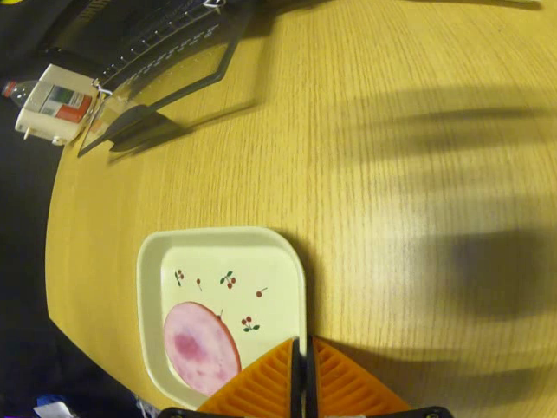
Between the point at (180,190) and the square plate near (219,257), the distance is 7.9 cm.
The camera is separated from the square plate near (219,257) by 17.4 cm.
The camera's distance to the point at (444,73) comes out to 12.5 cm.
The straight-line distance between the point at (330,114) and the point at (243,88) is 9.0 cm.
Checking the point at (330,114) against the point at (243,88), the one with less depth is the point at (330,114).
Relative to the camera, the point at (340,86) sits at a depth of 16.1 cm.
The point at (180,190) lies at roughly 21.6 cm from the camera.
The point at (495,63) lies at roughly 10.7 cm from the camera.
